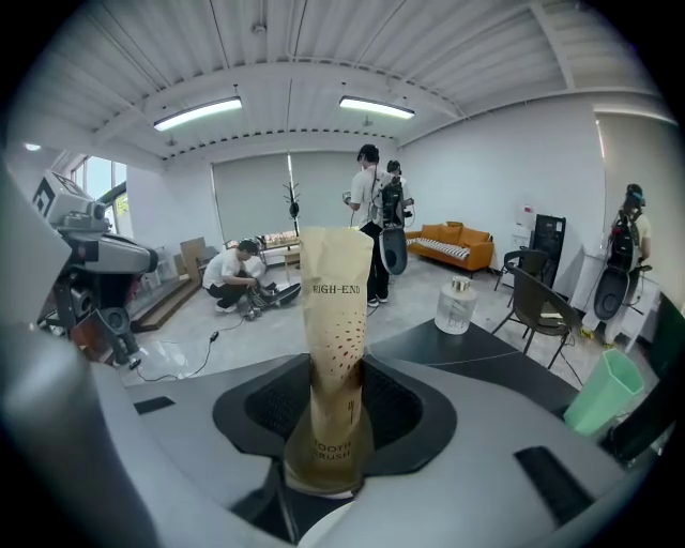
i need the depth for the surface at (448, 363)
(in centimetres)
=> roughly 20.9 centimetres
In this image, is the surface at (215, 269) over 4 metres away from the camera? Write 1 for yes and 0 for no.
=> 0
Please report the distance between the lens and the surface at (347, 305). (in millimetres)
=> roughly 95 millimetres
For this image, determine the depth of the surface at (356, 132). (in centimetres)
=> roughly 286.7 centimetres
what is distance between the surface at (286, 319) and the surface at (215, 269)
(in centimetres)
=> roughly 108.1 centimetres
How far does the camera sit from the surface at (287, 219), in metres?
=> roughly 3.421 metres
